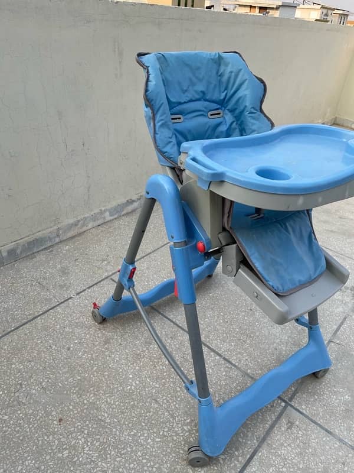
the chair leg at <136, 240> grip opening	3 cm
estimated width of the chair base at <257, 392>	6 cm
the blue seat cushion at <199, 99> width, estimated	34 cm
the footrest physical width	24 cm
